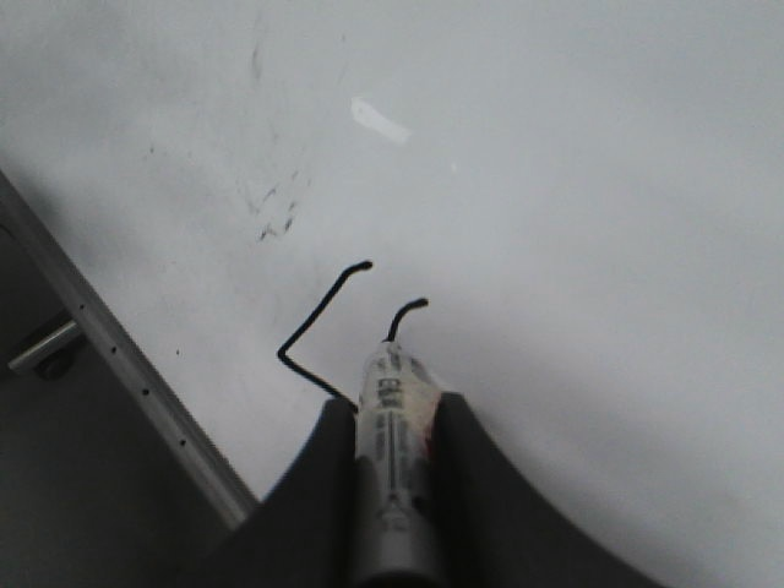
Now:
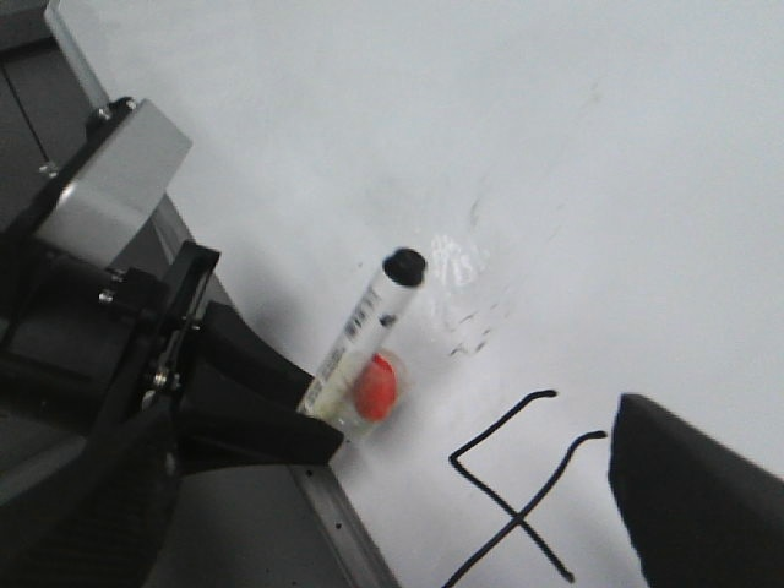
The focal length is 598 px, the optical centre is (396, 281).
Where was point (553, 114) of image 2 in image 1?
out of view
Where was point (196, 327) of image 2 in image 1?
moved
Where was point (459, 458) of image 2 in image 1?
[287, 353]
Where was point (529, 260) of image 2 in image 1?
[322, 110]
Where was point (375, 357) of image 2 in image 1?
moved
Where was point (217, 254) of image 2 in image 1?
moved
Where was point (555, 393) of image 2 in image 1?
[371, 264]
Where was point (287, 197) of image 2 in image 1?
[61, 83]
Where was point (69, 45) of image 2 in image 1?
out of view
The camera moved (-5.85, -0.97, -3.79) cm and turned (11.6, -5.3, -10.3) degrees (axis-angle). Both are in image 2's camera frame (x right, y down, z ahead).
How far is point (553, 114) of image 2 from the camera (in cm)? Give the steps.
Match in image 1: out of view, so can't triangulate
Estimated depth ≈ 27.7 cm
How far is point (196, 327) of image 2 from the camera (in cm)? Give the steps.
Match in image 1: it moved, so can't triangulate
Estimated depth ≈ 24.1 cm
